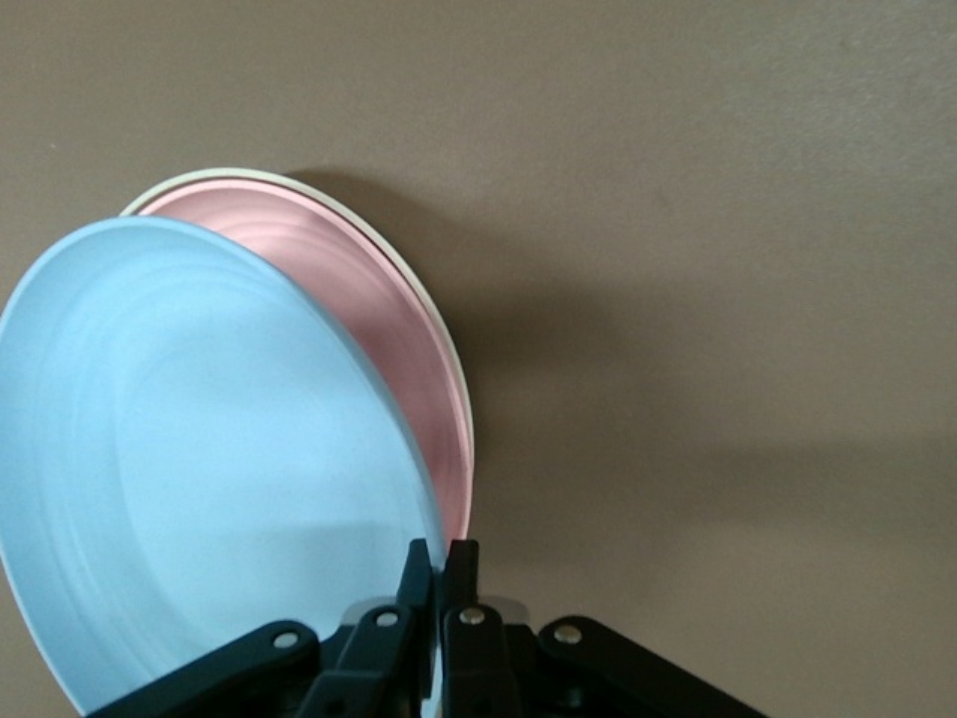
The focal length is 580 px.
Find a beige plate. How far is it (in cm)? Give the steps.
Position in the image: (434, 313)
Endpoints: (199, 172), (473, 447)
Size in pixels = sqrt((473 - 199)**2 + (447 - 172)**2) = 388 px
Actual size ~ 15.9 cm
Distance = focal length * actual size / size in pixels = 580 * 15.9 / 388 = 23.8 cm
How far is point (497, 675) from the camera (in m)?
0.09
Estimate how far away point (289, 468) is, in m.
0.20
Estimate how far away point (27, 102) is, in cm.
27.1
